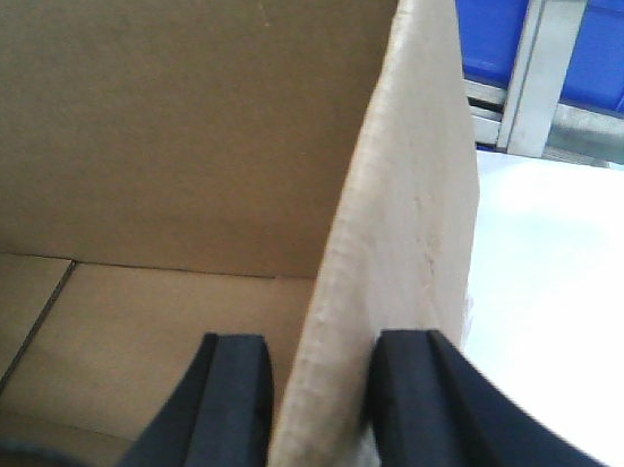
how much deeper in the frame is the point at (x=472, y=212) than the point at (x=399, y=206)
17.0cm
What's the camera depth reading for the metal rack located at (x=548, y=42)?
69.0cm
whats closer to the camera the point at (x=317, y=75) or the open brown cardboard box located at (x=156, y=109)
the point at (x=317, y=75)
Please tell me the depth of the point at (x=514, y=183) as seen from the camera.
73.6cm
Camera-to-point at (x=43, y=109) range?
29.5cm
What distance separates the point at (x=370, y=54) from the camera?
22.5cm
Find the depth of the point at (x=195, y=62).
24.8cm
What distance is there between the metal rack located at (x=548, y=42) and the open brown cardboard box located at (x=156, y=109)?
57.9cm
